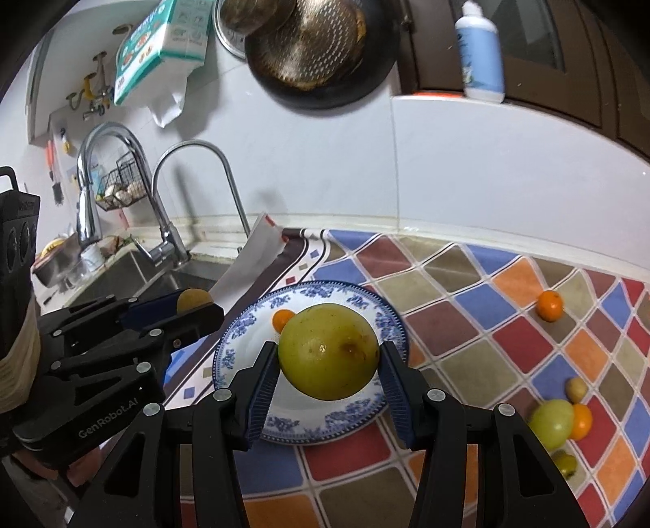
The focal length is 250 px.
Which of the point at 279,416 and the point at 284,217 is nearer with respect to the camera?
the point at 279,416

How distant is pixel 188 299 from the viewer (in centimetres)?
15.0

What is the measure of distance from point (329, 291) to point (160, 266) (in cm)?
50.6

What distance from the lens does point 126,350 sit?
0.086 m

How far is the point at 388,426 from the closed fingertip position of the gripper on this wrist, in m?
0.124

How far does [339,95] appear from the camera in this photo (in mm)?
265

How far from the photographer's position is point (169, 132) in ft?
1.405

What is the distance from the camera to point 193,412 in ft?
0.204

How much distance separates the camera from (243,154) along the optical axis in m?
0.405

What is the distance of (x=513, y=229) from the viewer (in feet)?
0.962

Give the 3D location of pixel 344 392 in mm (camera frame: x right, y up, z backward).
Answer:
(7, -48, -99)

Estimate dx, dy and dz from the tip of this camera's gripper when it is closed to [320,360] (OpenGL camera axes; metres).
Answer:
(-0.004, 0.005, 0.033)

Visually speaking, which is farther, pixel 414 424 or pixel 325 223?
pixel 325 223

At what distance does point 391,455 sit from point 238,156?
50.3cm

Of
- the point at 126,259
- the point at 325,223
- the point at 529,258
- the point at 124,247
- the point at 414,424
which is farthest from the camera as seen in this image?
the point at 124,247

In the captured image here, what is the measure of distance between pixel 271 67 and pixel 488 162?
32.0cm

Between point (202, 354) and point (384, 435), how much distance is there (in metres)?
0.243

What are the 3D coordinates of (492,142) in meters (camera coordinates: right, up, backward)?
(0.214, 0.178, -0.239)

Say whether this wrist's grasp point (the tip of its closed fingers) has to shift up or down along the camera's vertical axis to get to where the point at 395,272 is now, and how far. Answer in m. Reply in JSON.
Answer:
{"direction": "up", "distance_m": 0.047}

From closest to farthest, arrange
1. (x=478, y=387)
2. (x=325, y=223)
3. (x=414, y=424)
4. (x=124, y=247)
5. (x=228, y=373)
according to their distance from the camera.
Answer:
(x=414, y=424), (x=478, y=387), (x=228, y=373), (x=325, y=223), (x=124, y=247)

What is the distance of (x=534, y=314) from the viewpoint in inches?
9.75

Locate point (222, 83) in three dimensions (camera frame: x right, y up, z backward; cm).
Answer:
(-19.0, 35.2, -31.7)

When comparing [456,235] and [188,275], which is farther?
[188,275]

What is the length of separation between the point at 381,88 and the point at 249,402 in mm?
359

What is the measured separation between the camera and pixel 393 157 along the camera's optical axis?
316mm

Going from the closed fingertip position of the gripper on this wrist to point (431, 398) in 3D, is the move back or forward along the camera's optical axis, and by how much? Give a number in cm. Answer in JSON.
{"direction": "back", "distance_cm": 6.0}

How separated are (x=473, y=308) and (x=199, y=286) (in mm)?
477
